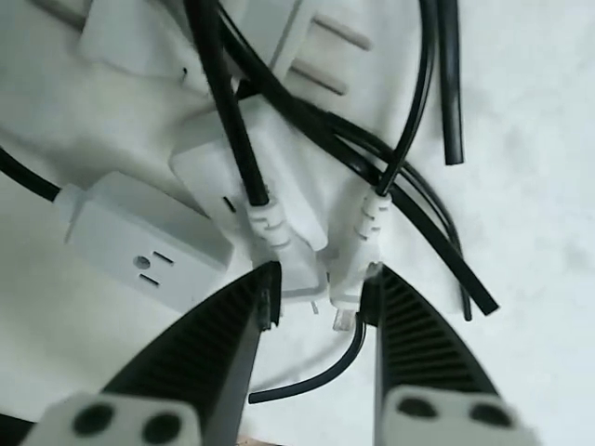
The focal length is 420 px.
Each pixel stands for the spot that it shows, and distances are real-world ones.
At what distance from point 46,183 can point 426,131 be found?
0.115 m

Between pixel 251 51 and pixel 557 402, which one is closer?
pixel 251 51

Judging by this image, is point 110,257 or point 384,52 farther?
point 110,257

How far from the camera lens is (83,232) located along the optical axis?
12.6cm

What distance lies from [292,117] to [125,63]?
43mm

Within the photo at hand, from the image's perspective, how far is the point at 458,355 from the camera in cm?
8.9

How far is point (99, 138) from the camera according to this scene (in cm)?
13.0

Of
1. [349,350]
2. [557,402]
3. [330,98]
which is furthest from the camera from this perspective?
[557,402]

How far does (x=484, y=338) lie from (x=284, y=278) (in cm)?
9.5

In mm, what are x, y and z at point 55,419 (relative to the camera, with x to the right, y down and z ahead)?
(-42, 33, 70)

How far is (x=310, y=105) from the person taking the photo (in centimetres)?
11.5

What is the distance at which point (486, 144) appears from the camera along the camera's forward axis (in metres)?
0.123

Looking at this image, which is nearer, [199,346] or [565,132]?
[199,346]

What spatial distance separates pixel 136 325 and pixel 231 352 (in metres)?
0.107

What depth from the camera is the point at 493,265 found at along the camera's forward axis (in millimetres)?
150

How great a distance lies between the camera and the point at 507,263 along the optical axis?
14.9cm

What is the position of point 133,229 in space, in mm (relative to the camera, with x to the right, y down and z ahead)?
(-51, 2, 125)

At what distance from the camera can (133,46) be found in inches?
3.98

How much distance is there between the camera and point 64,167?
0.137 metres

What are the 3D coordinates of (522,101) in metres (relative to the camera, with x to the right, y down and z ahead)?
(0.059, -0.033, 0.115)

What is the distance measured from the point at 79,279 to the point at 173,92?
0.093 metres

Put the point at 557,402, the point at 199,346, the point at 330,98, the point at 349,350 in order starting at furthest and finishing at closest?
the point at 557,402
the point at 349,350
the point at 330,98
the point at 199,346

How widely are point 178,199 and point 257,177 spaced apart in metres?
0.048
